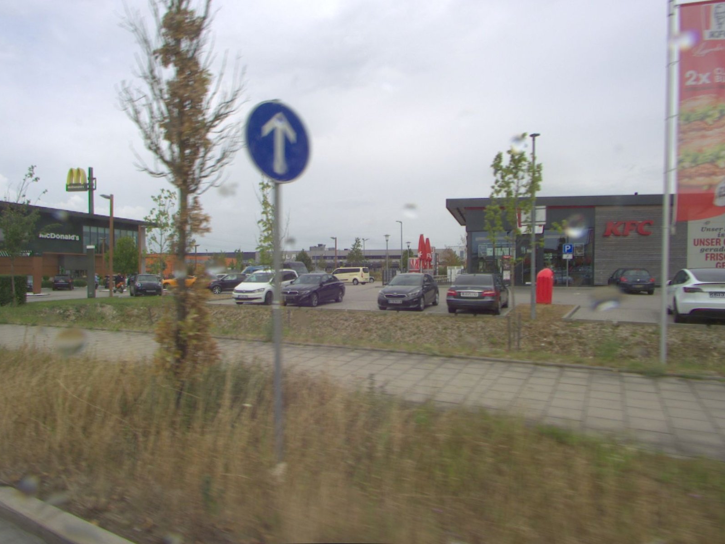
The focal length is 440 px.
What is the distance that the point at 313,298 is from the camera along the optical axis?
19719 millimetres

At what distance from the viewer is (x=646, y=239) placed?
31.7m

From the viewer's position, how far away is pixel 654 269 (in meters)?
31.5

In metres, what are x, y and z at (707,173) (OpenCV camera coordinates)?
(6.42, -1.76, 8.77)

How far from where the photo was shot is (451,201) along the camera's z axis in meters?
35.1

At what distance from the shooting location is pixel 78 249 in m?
58.3

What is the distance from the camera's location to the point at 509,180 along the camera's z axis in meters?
12.1

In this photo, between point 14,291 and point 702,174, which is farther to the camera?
point 14,291

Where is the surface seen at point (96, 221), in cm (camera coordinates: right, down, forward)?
(-3783, -690, 6117)

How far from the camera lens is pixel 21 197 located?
19.2 metres

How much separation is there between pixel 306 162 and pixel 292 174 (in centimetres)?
17

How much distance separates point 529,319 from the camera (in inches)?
596

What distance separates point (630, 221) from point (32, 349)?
3476 cm

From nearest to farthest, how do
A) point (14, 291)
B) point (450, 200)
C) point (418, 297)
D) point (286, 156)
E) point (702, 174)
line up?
1. point (286, 156)
2. point (702, 174)
3. point (418, 297)
4. point (14, 291)
5. point (450, 200)

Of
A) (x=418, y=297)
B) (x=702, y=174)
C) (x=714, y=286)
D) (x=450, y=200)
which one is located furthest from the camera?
(x=450, y=200)

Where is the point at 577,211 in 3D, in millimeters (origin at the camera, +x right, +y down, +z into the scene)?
(15331, -4166, 32902)

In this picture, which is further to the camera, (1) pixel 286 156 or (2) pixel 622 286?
(2) pixel 622 286

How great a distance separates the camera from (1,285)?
61.6ft

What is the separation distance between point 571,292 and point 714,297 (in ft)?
53.6

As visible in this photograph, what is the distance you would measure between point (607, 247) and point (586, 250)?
27.7 metres

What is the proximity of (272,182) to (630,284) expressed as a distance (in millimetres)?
27969

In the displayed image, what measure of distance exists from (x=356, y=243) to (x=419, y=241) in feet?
90.5

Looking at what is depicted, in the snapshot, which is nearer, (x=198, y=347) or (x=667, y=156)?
(x=198, y=347)
